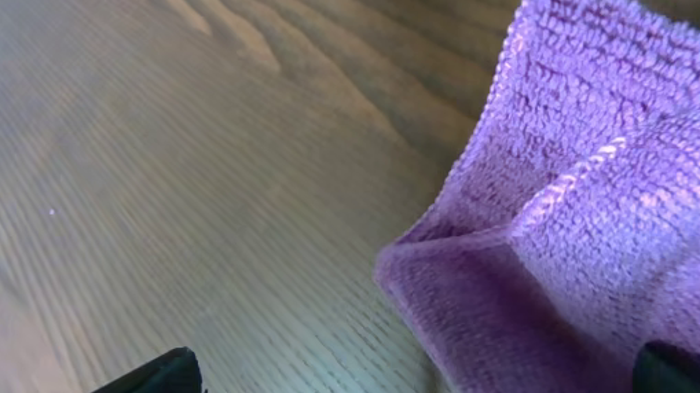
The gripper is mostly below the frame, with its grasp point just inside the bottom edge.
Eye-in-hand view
Q: I'm the arm. In my wrist camera, how far is the cloth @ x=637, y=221 above or below where I'm pointing? Roughly is fine.
A: Up: 3 cm
Q: Give the horizontal offset in the image from the fingertips to the cloth. Roughly is fine.
A: Right: 5 cm
